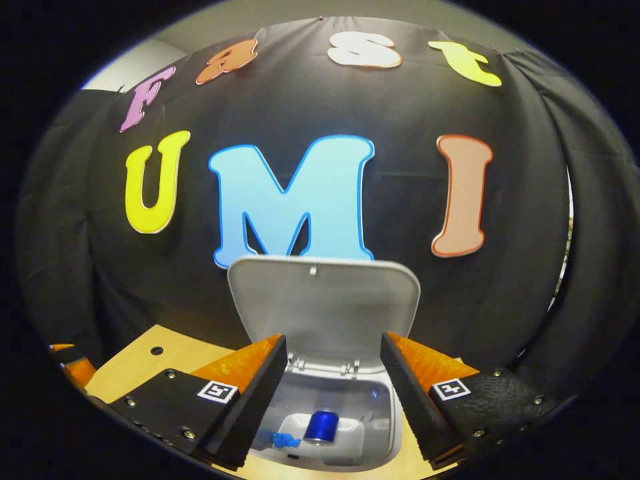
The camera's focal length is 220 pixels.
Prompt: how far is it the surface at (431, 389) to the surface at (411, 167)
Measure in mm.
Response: I get 394 mm.

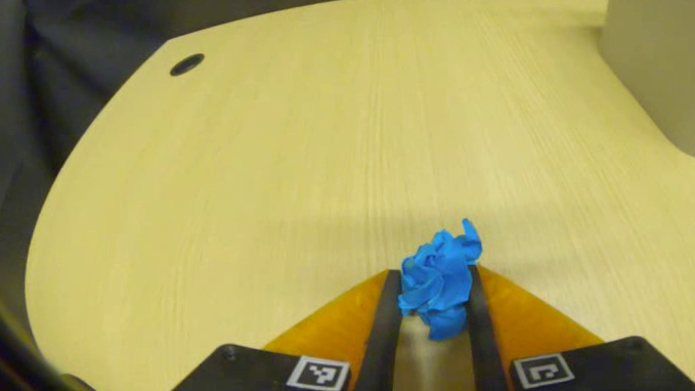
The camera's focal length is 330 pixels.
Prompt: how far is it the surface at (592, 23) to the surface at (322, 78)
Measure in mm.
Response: I get 340 mm.

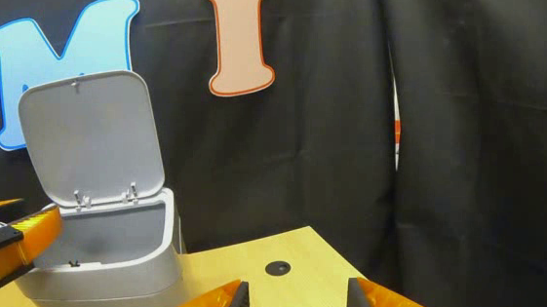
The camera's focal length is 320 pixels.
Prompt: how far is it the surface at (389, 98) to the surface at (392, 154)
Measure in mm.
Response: I get 151 mm.

